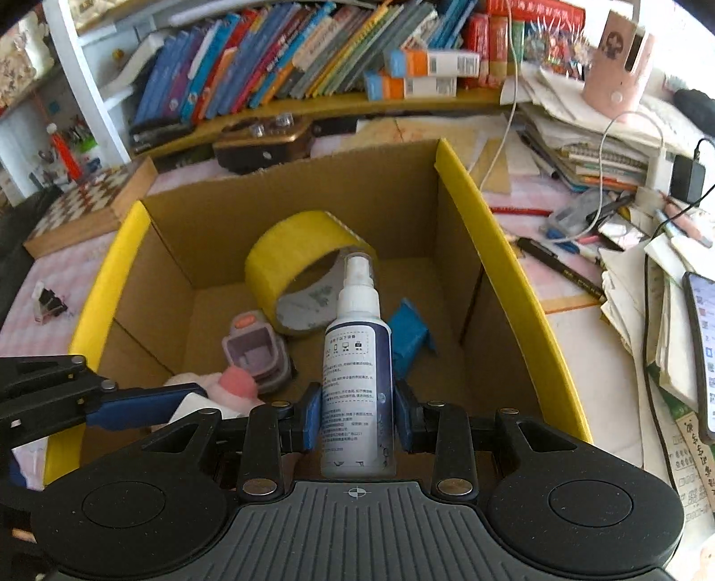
Work out which of the surface at (x=172, y=397) and the surface at (x=184, y=54) is closer to the camera.
Answer: surface at (x=172, y=397)
camera to the surface at (x=125, y=70) longer than camera to the surface at (x=223, y=265)?
Answer: Yes.
What's the range from the camera to the surface at (x=527, y=355) in inches?
Answer: 5.1
the surface at (x=110, y=248) vs the surface at (x=418, y=215), which is further away
Answer: surface at (x=418, y=215)
